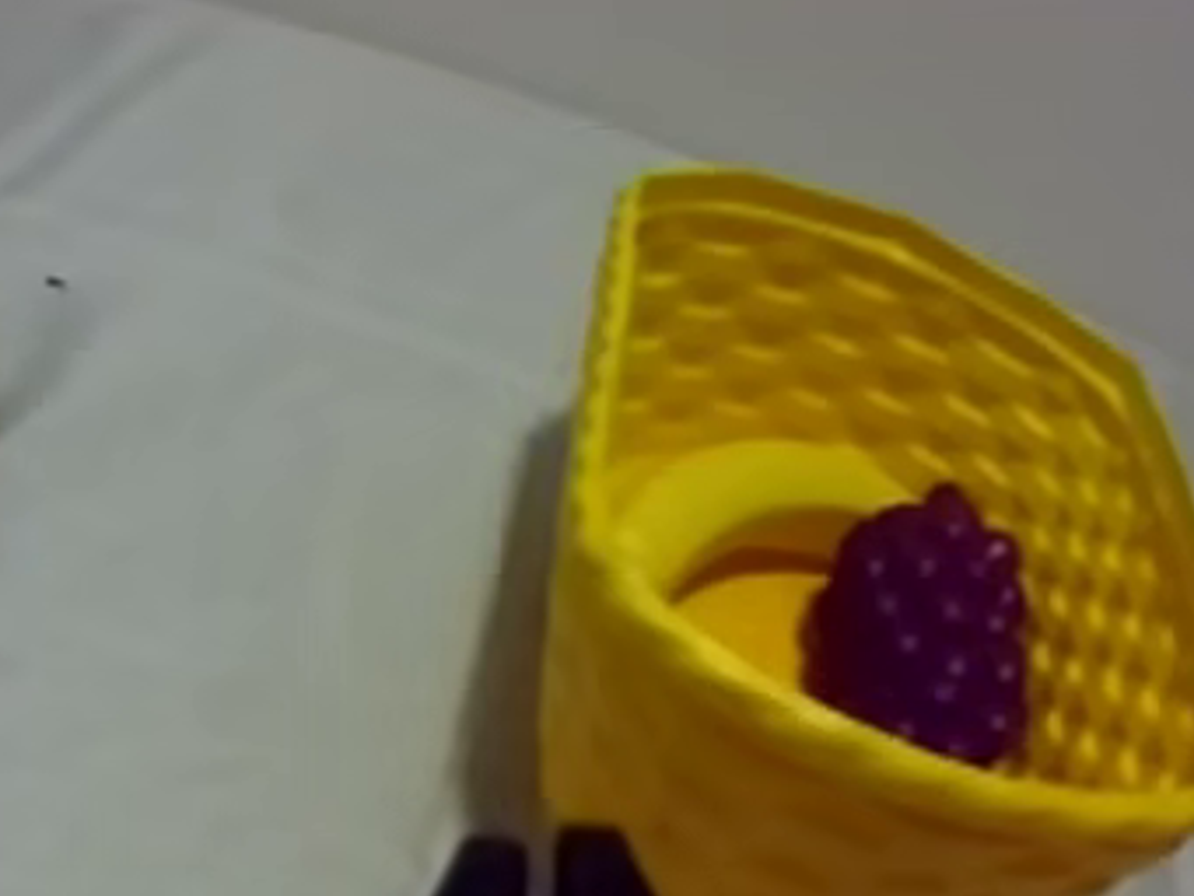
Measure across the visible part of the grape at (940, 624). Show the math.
Physical size ≈ 6.5 cm
Edges: (807, 624), (1027, 624)
Apparent size = 1027 − 807 = 220 px
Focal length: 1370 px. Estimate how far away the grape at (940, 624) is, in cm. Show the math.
Distance = focal length × physical size ÷ apparent size = 1370 × 6.5 ÷ 220 = 40.5 cm
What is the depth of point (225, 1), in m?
0.612
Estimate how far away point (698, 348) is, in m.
0.408
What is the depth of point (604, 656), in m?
0.265
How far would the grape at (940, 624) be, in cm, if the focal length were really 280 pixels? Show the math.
Distance = focal length × physical size ÷ apparent size = 280 × 6.5 ÷ 220 = 8.3 cm
